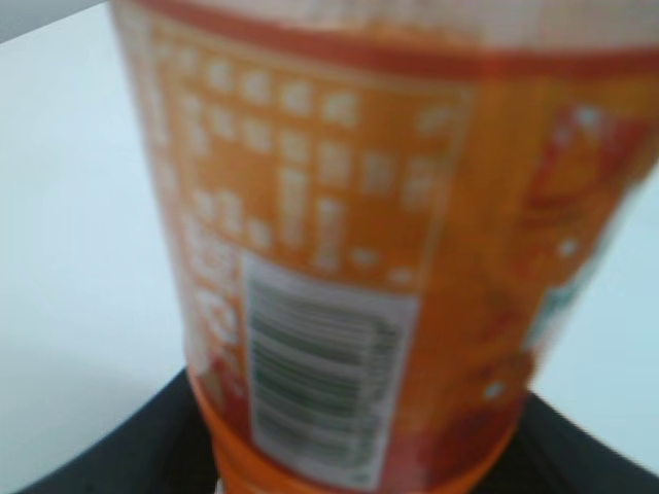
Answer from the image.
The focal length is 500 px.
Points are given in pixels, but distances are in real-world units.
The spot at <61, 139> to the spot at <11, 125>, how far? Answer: Roughly 1 in.
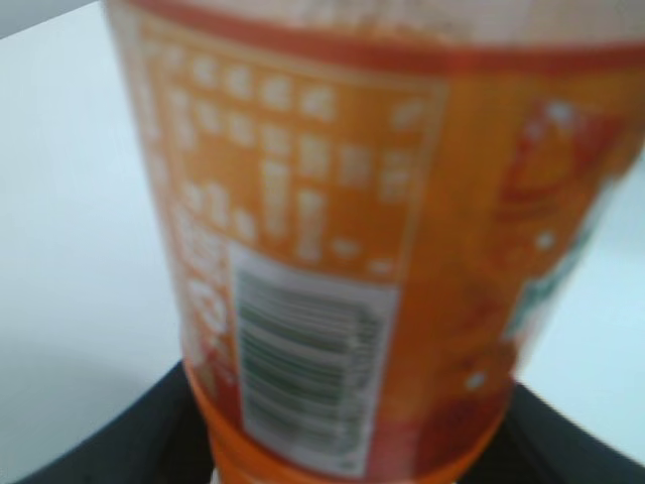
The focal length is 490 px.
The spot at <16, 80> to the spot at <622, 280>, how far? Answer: Roughly 13 in.
